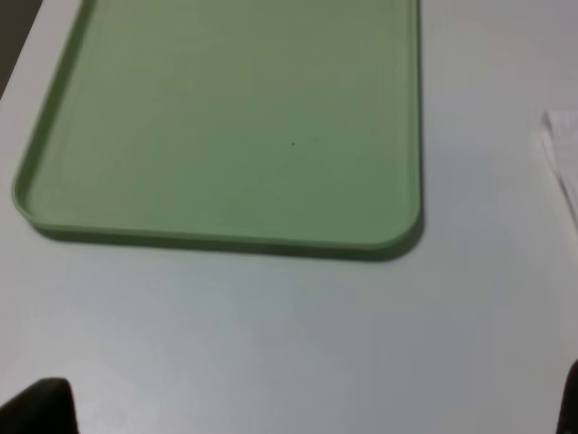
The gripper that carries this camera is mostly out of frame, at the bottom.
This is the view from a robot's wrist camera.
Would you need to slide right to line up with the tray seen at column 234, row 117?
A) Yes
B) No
B
